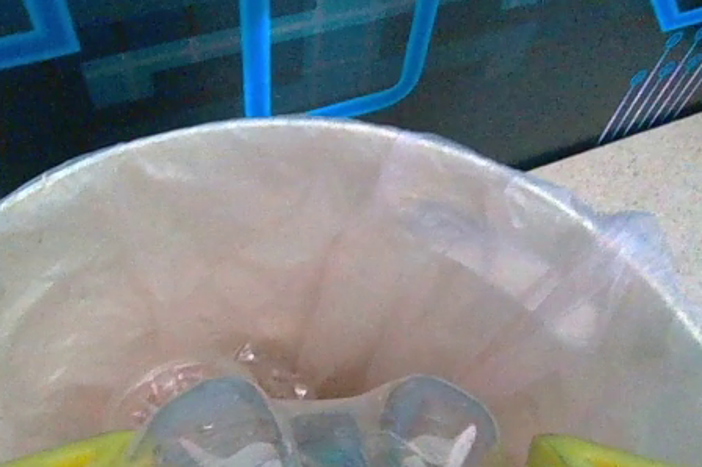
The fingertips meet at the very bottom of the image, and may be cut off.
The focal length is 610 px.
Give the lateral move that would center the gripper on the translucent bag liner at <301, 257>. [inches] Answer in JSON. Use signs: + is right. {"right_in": -0.7}
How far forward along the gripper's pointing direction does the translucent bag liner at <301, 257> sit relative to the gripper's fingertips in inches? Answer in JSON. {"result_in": 6.7}
